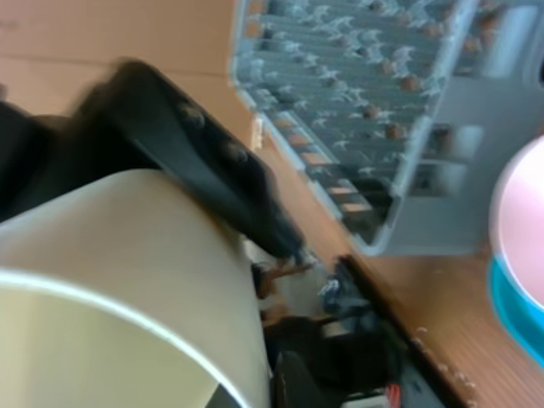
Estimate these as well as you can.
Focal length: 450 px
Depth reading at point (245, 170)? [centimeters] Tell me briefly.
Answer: Roughly 14.1 cm from the viewpoint.
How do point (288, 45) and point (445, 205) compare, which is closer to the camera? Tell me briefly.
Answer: The closer one is point (445, 205).
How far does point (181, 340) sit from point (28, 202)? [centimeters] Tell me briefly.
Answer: Looks like 9.4 cm.
